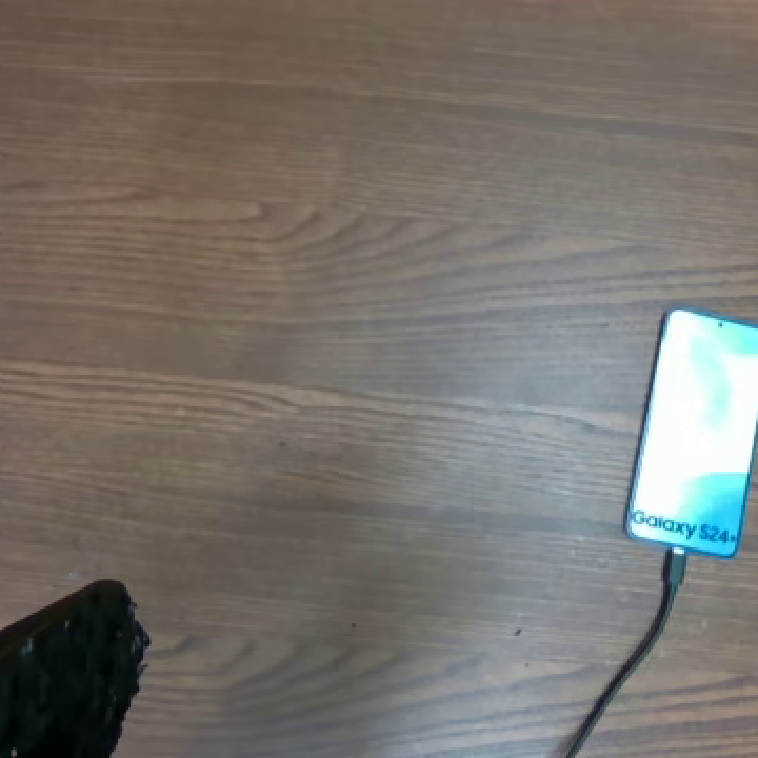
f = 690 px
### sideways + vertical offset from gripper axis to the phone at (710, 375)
Right by 15.8 centimeters; down by 12.7 centimeters

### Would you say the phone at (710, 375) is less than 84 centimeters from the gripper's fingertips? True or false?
True

